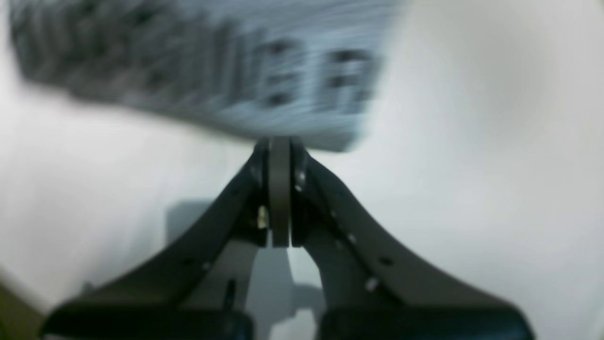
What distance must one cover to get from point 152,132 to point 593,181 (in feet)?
0.985

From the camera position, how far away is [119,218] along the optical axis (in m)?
0.155

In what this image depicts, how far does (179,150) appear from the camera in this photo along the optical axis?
0.155 meters

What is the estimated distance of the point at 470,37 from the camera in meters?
0.169

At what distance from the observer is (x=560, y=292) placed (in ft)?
0.594

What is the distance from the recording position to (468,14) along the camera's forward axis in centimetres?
16.8

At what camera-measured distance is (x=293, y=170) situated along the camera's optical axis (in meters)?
0.095

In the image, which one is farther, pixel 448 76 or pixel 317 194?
pixel 448 76

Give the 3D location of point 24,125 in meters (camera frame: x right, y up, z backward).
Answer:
(-0.161, 0.026, -0.148)

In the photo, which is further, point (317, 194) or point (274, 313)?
point (274, 313)

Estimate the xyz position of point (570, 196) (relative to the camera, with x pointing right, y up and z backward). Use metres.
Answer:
(0.190, -0.018, -0.180)

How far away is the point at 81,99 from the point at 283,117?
0.382ft

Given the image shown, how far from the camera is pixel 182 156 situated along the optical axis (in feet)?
0.511

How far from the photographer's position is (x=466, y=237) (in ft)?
0.571

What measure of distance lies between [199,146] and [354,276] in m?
0.127

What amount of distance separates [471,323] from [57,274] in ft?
0.695

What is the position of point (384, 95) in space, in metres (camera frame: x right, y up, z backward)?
(0.053, 0.048, -0.165)

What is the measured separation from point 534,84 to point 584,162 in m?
0.068

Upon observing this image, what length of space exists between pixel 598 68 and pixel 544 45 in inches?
1.81

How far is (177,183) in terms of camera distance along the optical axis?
156 millimetres

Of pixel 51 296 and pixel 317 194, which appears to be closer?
pixel 317 194
